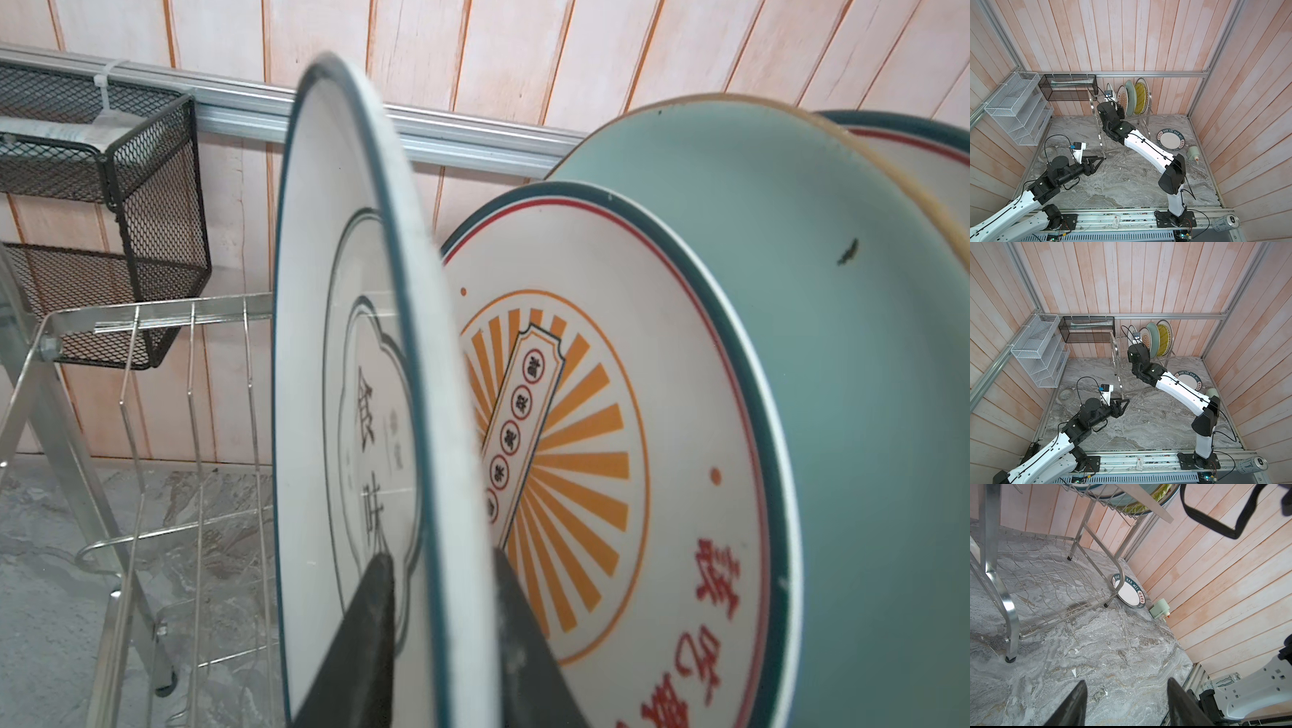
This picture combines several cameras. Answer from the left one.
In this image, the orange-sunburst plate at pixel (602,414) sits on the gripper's right.
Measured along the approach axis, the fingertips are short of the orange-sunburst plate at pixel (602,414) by 5 centimetres.
